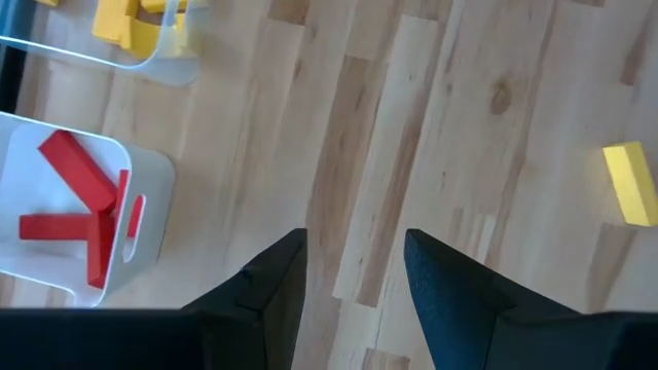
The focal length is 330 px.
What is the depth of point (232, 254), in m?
0.33
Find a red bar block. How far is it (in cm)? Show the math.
Location: (63, 150)
Edges: (50, 137), (111, 208)
Span in the image = √((111 − 50)² + (208 − 137)²) = 94 px
Real span ≈ 9.4 cm
Depth = focal length × real span ÷ span in the image = 330 × 9.4 ÷ 94 = 33.0 cm
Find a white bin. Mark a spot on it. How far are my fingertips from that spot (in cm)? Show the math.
Where the fingertips would meet: pixel (362, 246), depth ≈ 11.0 cm
White bin: pixel (48, 262), depth ≈ 31.5 cm
Forward = object depth − fingertip depth = 31.5 − 11.0 = 20.5 cm
Right of the fingertips ≈ -28.0 cm
Down from the fingertips ≈ 5.2 cm
Distance = √(forward² + right² + down²) = √(20.5² + (-28.0)² + 5.2²) = 35.1 cm
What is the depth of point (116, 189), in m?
0.33
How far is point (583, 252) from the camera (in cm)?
31.0
